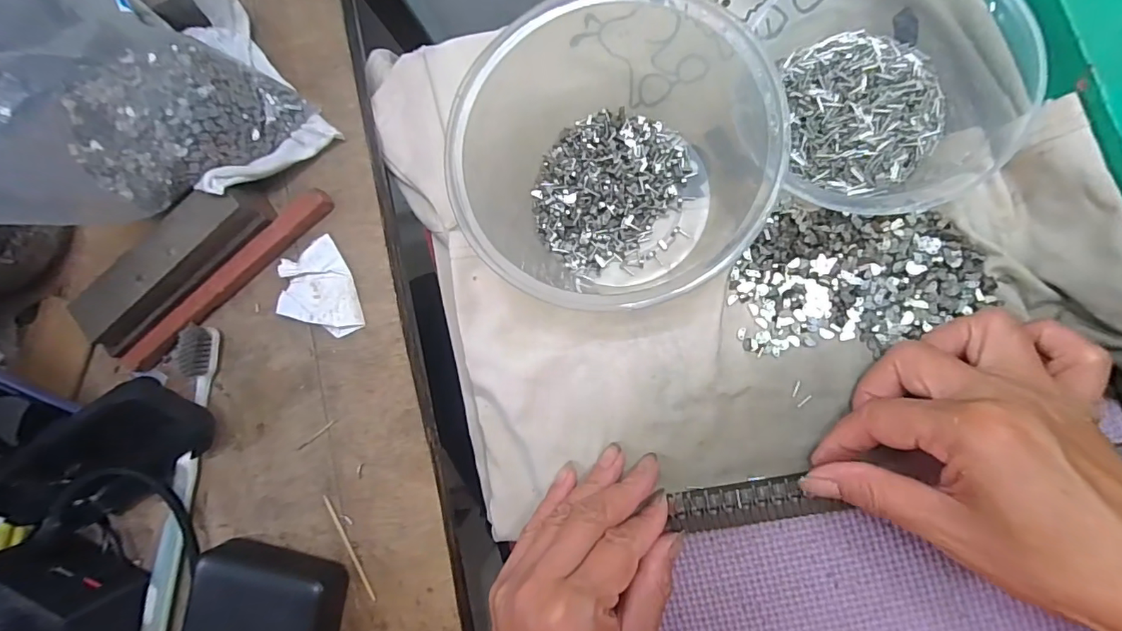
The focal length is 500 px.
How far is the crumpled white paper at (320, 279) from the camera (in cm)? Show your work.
Endpoints: (328, 233), (328, 331)
Real size ≈ 5.3 cm
Size in pixels = 331 - 233 = 98 px
Distance = focal length · real size / size in pixels = 500 · 5.3 / 98 = 27.0 cm
